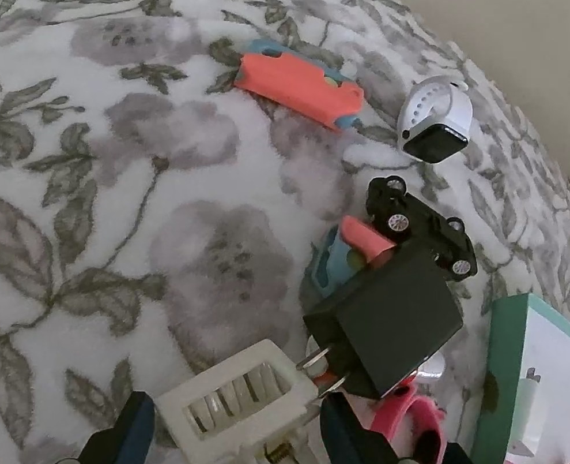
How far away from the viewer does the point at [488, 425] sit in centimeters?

16.8cm

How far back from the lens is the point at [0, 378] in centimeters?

9.5cm

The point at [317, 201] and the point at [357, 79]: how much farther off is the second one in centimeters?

4.2cm

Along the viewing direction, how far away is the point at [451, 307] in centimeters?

12.7cm

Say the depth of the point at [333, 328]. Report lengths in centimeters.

11.3cm

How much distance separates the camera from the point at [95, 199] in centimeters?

13.5cm

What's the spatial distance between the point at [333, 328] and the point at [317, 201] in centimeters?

8.0cm

